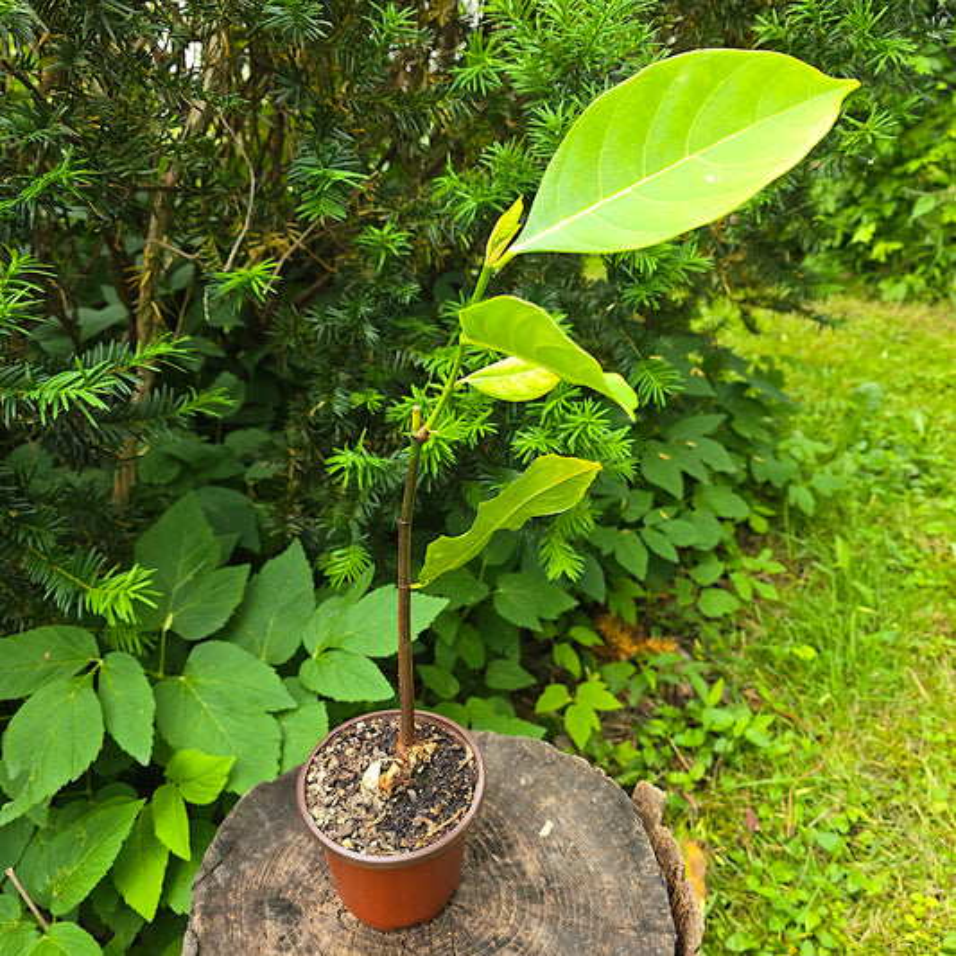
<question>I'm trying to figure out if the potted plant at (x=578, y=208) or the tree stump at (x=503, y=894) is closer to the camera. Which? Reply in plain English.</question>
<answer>Of the potted plant at (x=578, y=208) and the tree stump at (x=503, y=894), the lower depth value goes to the potted plant.</answer>
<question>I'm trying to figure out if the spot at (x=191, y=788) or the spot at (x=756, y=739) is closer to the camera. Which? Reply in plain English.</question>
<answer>Of the spot at (x=191, y=788) and the spot at (x=756, y=739), the lower depth value goes to the spot at (x=191, y=788).</answer>
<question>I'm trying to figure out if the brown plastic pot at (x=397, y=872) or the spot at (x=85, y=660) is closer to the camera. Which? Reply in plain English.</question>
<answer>Of the brown plastic pot at (x=397, y=872) and the spot at (x=85, y=660), the lower depth value goes to the brown plastic pot at (x=397, y=872).</answer>
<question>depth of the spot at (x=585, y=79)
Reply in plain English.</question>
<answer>The distance between the camera and the spot at (x=585, y=79) comes out to 77.5 cm.</answer>
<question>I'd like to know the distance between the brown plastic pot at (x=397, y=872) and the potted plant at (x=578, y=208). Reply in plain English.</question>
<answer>A string stretched from the brown plastic pot at (x=397, y=872) to the potted plant at (x=578, y=208) would measure 36.9 cm.</answer>
